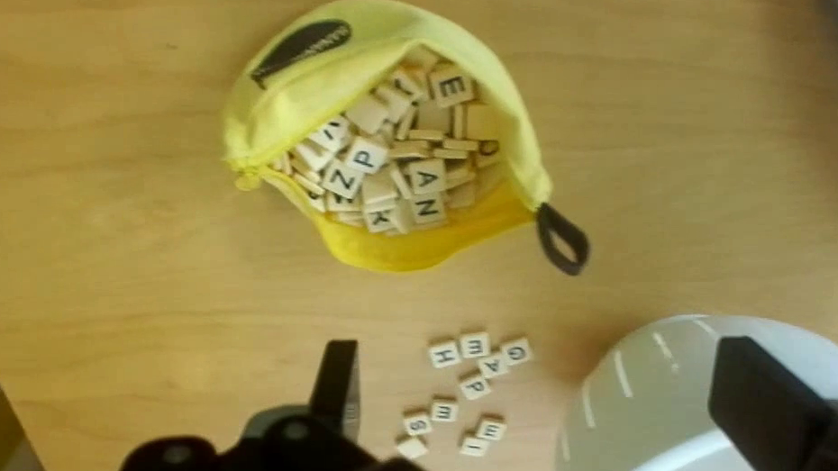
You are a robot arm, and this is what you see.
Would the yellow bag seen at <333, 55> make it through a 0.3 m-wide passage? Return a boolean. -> true
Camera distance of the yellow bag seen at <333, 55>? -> Its depth is about 12 in.
